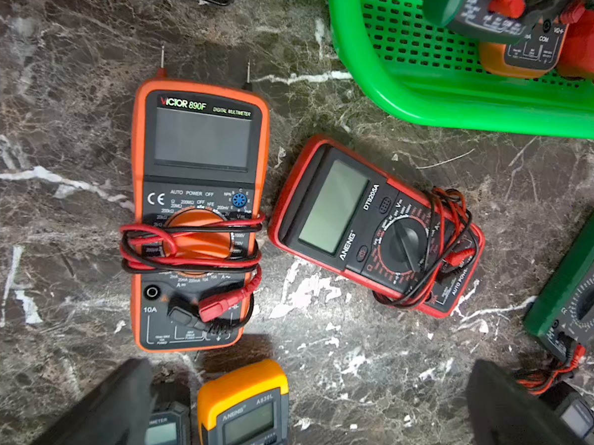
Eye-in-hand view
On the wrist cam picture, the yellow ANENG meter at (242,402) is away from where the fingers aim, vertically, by 15.7 cm down.
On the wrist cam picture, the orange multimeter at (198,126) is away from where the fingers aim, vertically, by 2.8 cm up.
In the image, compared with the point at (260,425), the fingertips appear higher.
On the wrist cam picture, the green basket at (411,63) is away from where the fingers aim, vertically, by 4.9 cm up.
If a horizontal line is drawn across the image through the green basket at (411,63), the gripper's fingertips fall below it.
